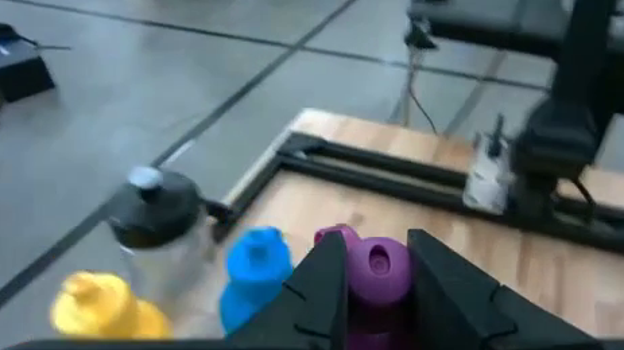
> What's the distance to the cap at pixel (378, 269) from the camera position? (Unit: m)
0.09 m
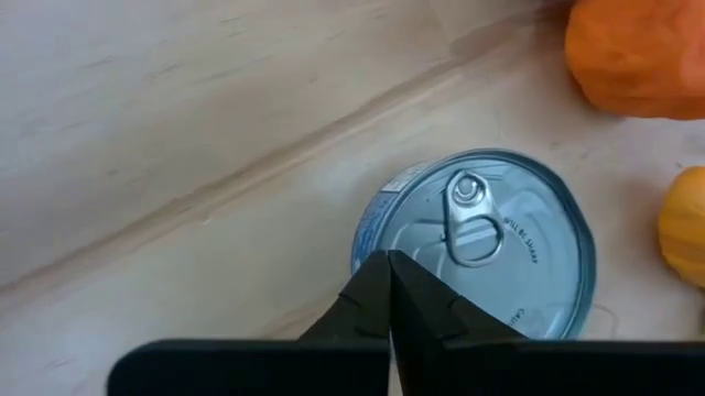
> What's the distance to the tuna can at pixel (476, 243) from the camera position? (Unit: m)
0.12 m
